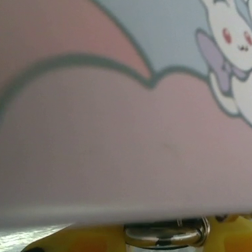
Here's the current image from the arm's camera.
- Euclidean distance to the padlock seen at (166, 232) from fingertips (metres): 0.027
